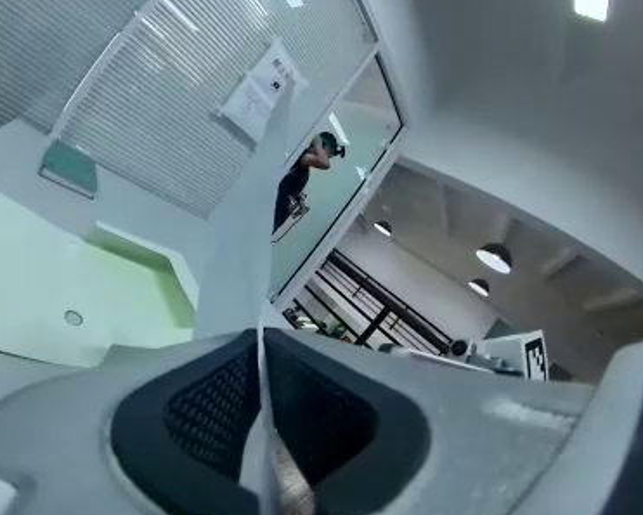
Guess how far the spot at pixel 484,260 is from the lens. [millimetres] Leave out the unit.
3560
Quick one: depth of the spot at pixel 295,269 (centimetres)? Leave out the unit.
233.2
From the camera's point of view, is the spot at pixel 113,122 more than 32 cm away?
Yes.
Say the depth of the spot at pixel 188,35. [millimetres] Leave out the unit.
699
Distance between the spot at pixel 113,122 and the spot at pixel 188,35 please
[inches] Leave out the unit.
18.4
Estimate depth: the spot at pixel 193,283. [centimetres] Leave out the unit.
53.5
